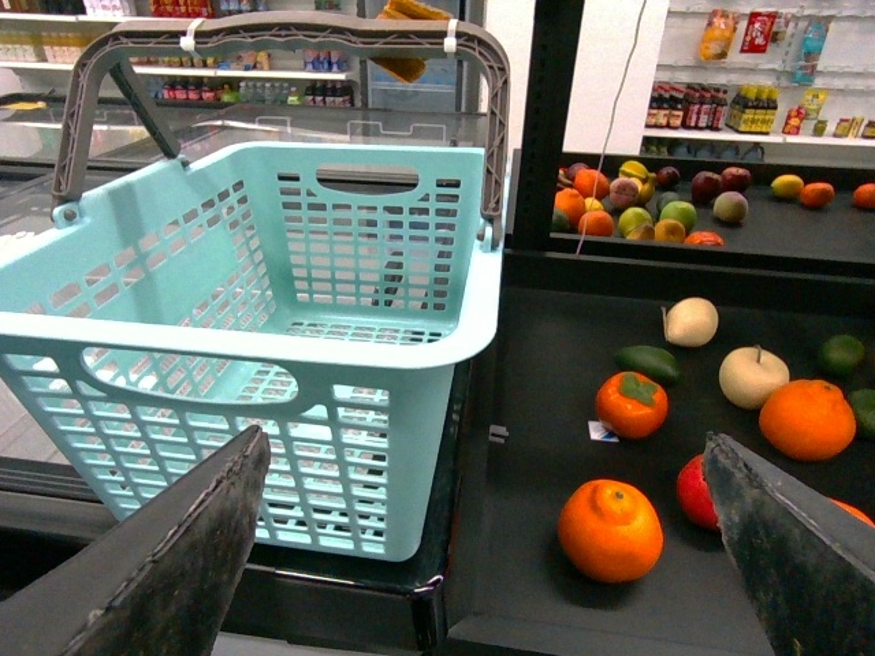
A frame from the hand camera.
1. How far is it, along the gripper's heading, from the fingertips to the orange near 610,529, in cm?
24.3 centimetres
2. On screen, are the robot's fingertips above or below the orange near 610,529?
above
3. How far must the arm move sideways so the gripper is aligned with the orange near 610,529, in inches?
right: 5.6 inches
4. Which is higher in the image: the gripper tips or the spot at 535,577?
the gripper tips
